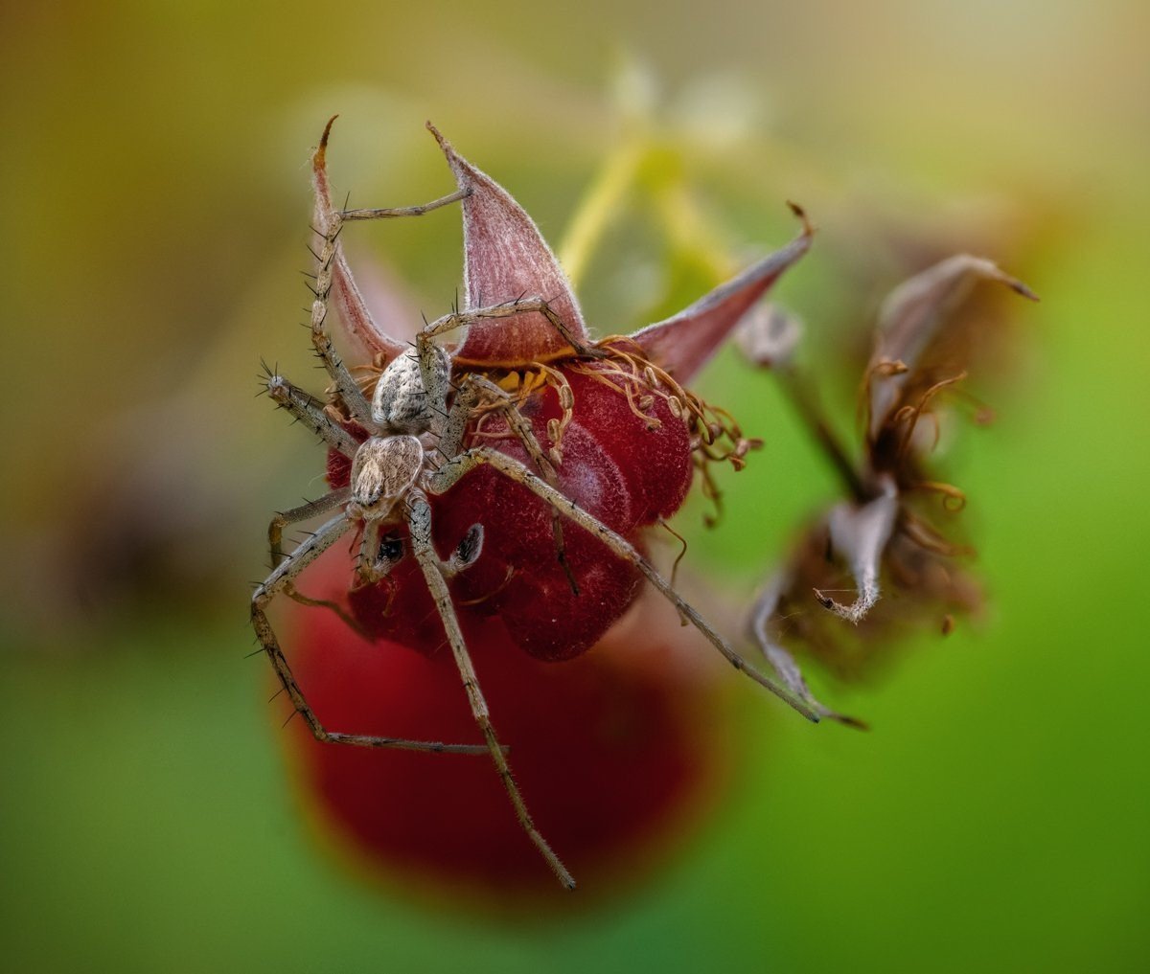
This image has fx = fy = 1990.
Query: What depth does the camera see the spider at column 418, row 477 at?
Result: Its depth is about 63 millimeters.
Query: From end to end, how long is the spider at column 418, row 477?
Result: Somewhere around 22 millimeters.
Query: How much does the blurred red fruit measure along its longest side?
Result: About 16 millimeters, I think.
